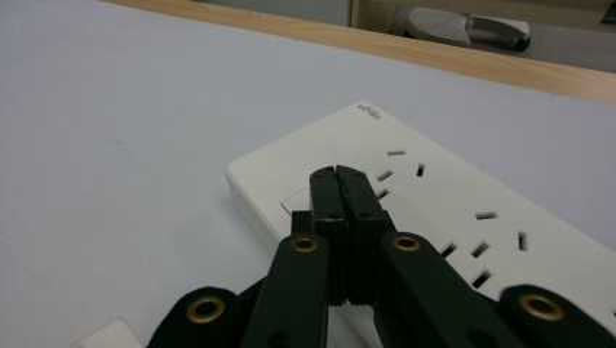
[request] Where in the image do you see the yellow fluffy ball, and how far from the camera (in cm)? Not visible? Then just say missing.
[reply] missing
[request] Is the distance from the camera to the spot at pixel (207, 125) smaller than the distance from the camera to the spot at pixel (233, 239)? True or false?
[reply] False.
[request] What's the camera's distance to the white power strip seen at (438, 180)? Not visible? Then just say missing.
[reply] 12.8cm.
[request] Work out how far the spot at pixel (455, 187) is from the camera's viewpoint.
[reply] 12.6cm.
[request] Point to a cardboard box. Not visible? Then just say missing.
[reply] missing
